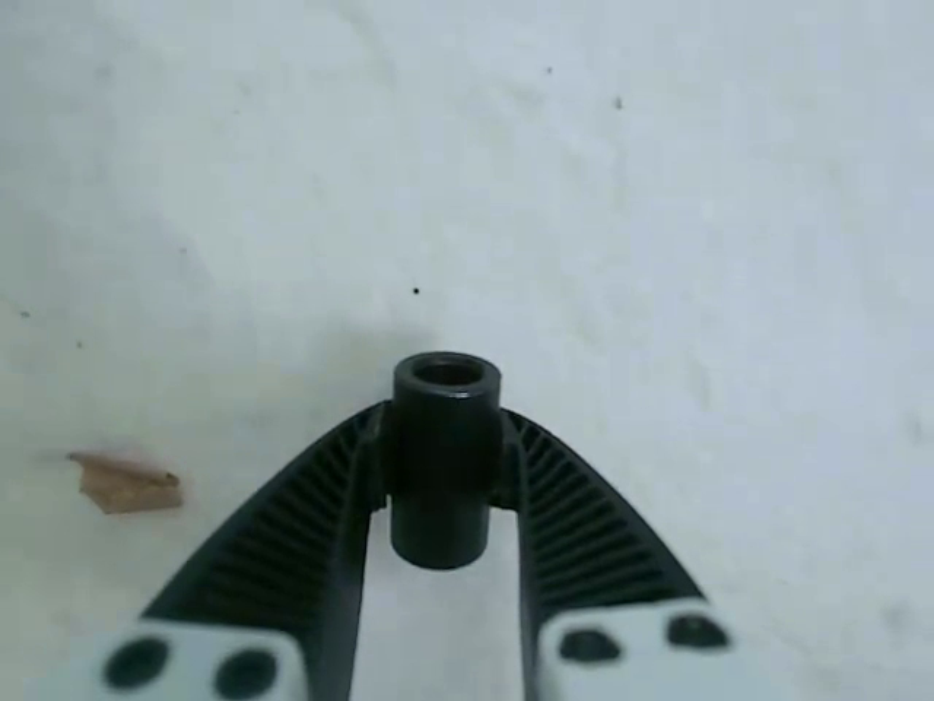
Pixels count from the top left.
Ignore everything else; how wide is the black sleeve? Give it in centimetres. It's about 2.2 cm across.
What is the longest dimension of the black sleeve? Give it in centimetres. Somewhere around 4.0 cm.
